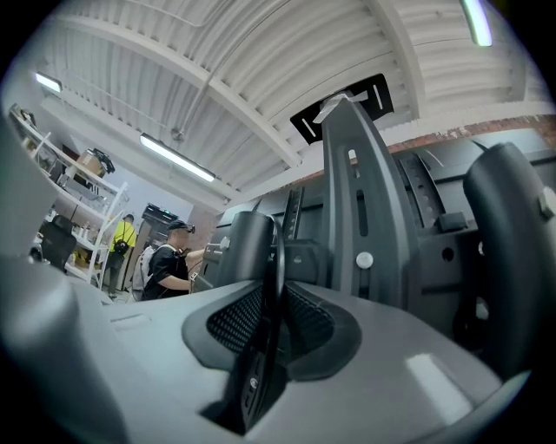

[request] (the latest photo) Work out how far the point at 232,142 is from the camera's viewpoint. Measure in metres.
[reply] roughly 1.47 metres
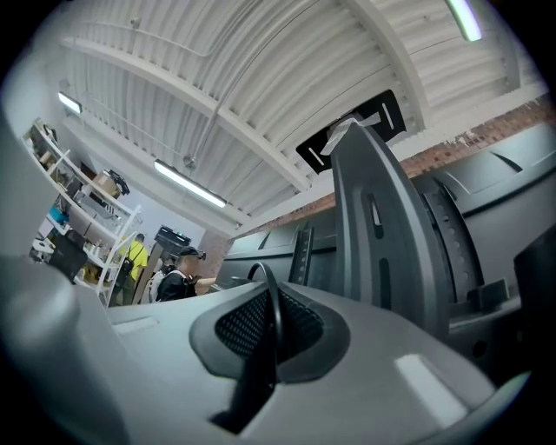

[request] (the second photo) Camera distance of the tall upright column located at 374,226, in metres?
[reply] roughly 0.09 metres
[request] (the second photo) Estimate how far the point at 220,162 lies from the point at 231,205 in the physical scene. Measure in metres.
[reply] roughly 0.94 metres
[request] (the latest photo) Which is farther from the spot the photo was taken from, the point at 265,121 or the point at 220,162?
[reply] the point at 220,162
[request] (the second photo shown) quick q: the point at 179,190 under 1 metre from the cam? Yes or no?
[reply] no
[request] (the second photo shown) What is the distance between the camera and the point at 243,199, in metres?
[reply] roughly 2.16 metres
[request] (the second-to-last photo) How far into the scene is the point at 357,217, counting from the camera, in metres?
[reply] roughly 0.09 metres
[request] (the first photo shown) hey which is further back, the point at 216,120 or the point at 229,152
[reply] the point at 229,152
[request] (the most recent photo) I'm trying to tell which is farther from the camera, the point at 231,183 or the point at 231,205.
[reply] the point at 231,205
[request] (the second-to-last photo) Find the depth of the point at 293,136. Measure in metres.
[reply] roughly 1.30 metres
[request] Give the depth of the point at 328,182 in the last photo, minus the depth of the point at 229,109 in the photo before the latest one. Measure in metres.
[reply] 0.37 metres
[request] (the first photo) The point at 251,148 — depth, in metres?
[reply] roughly 1.53 metres
